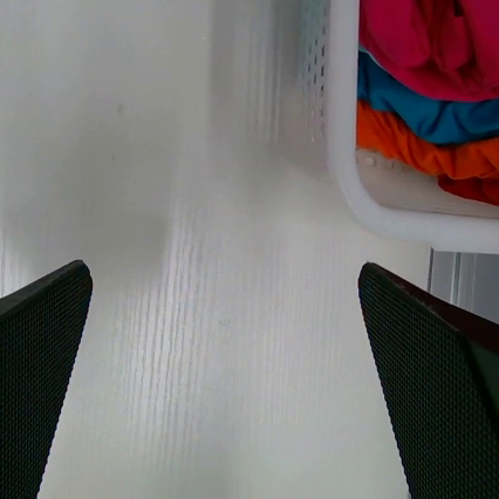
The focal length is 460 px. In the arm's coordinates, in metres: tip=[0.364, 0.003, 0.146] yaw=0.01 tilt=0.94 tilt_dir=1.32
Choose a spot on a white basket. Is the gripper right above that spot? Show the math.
White basket: pixel (477, 226)
Going straight down, the gripper lands at: (153, 252)
Gap right in the picture ~ 0.143 m
Gap up in the picture ~ 0.016 m
Picture right, in the arm's axes = (cos(yaw), sin(yaw)) = (cos(0.01), sin(0.01)) = (1.000, 0.010)
Picture up, in the arm's axes = (-sin(yaw), cos(yaw)) = (-0.010, 1.000)
Move = gap right * picture right + gap up * picture up = 0.143 * (1.000, 0.010) + 0.016 * (-0.010, 1.000) = (0.143, 0.017) m
Goal = tip + move = (0.364, 0.003) + (0.143, 0.017) = (0.507, 0.020) m
Distance to move = sqrt(0.143**2 + 0.017**2) = 0.144 m
Lined up (within 0.02 m)? 0.144 >= 0.02, so no
